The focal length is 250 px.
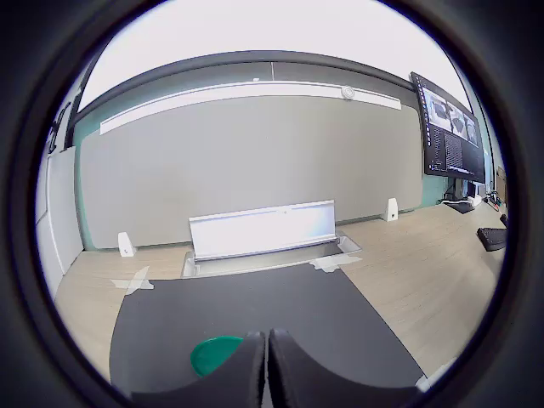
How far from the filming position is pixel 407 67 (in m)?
0.464

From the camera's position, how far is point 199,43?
378mm

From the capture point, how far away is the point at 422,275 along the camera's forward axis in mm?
317

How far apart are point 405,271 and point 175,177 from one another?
476 mm

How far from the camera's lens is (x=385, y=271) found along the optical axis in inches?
14.12

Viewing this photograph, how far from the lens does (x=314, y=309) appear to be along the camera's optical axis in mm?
295

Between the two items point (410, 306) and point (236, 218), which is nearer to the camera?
point (410, 306)

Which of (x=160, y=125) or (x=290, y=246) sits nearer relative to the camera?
(x=160, y=125)

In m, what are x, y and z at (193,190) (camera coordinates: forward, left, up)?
(0.466, 0.164, 0.040)

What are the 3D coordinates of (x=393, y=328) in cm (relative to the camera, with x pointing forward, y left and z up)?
(22.6, -15.2, -15.1)

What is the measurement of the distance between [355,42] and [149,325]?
0.779m

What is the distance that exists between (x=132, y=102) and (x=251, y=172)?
1.186 ft

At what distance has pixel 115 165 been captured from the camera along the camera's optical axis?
40.6 cm

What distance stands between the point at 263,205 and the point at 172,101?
0.304 m

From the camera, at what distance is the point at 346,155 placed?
504 millimetres

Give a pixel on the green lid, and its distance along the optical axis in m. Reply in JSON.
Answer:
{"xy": [212, 354], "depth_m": 0.219}

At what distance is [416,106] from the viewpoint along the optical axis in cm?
51.5
